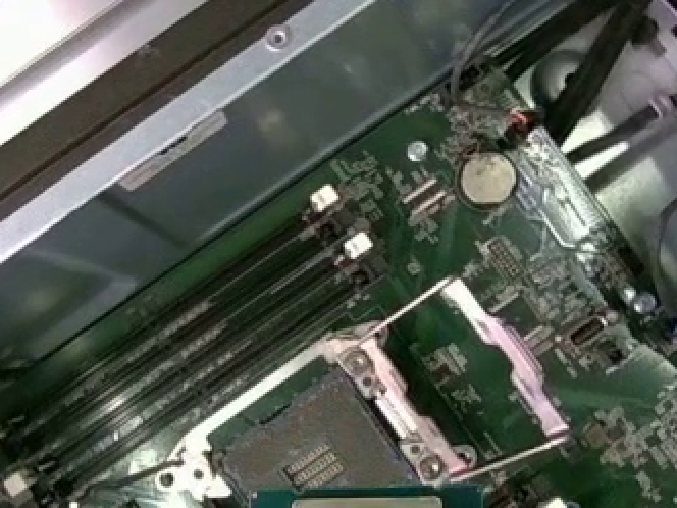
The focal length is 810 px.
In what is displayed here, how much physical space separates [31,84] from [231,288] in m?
0.122

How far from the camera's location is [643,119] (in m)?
0.322

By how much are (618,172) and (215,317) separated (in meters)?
0.166

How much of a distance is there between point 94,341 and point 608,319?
19.1 centimetres

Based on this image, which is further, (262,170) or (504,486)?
(504,486)

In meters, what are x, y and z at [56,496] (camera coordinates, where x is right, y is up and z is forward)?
(-0.104, -0.089, 0.289)

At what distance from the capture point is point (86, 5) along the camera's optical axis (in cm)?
33.4

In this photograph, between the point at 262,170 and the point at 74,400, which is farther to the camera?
the point at 74,400

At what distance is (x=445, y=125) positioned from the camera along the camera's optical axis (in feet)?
1.008

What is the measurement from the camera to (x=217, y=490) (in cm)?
29.1

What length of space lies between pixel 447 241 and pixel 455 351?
0.135 ft

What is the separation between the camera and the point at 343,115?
267 millimetres

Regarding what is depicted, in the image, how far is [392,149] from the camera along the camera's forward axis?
30.6 cm

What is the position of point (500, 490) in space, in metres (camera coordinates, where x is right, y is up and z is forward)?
(0.059, -0.086, 0.290)

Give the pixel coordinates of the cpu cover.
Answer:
[486,358]

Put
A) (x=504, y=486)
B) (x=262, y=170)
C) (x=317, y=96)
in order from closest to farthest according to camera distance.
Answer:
(x=317, y=96), (x=262, y=170), (x=504, y=486)

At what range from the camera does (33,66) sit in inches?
13.02

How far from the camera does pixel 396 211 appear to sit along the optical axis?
0.304 meters
